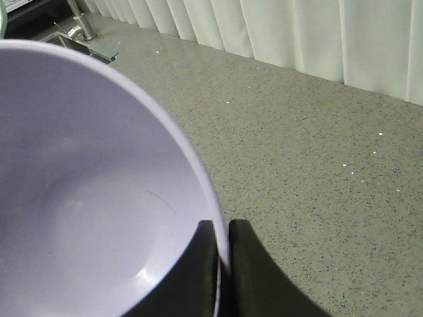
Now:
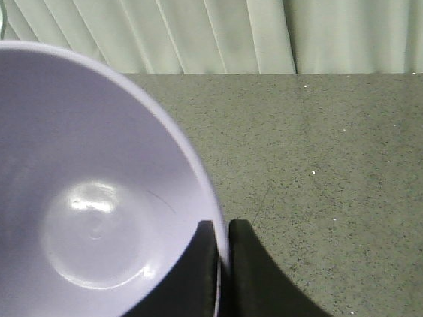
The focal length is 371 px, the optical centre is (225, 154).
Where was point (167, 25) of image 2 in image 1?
[343, 23]
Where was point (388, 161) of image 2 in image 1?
out of view
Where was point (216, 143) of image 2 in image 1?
[377, 218]
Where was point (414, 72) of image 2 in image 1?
out of view
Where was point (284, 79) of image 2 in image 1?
out of view
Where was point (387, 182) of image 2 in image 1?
out of view
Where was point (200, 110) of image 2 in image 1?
[360, 152]
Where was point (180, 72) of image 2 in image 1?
[340, 81]
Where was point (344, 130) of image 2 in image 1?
out of view
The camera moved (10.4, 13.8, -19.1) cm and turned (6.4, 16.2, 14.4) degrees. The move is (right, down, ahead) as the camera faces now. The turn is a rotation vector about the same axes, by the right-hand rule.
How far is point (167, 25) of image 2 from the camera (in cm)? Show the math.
Match in image 1: (343, 23)
Lens distortion: small
Without the rotation = (343, 23) rotated by (-6.4, -16.2, -14.4) degrees = (205, 61)
Disparity in x = 205 - 167 = 38 px
Pixels from centre = 205 - 225 = -20 px
Depth = (focal length × move right - pixels from centre × move ahead) / disparity = (371 × 10.4 - (-20) × (-19.1)) / 38 = (3858.4 - 382) / 38 = 3476.4 / 38 = 91.5 cm
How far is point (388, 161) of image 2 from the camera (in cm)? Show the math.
Match in image 1: out of view, so can't triangulate
Depth by eye ≈ 60.4 cm
